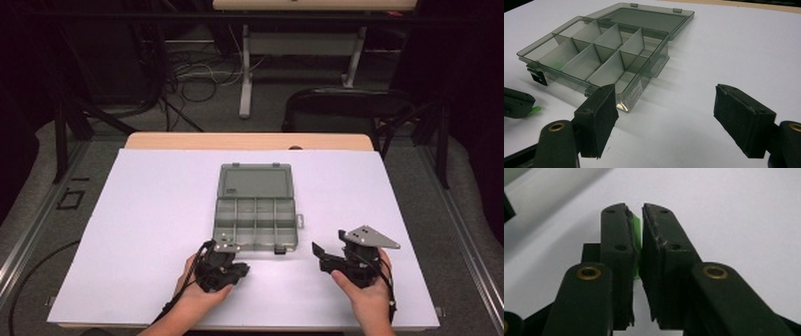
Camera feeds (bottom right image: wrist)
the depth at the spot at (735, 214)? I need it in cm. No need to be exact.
Roughly 14 cm
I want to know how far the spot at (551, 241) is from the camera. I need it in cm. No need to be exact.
Roughly 11 cm
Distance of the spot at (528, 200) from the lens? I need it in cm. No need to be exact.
Roughly 11 cm
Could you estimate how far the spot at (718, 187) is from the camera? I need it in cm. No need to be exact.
Roughly 14 cm
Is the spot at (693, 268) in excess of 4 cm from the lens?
Yep
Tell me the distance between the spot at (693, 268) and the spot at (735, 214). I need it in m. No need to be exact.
Roughly 0.07 m
